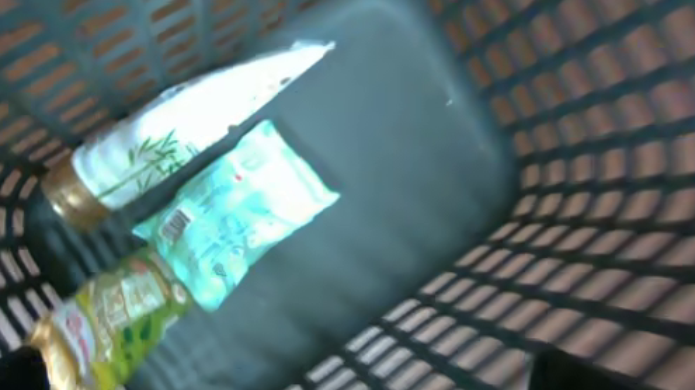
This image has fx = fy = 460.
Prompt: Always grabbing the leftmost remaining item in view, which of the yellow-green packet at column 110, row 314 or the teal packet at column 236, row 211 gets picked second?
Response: the teal packet

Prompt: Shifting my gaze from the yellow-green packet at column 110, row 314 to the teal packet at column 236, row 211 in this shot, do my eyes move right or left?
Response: right

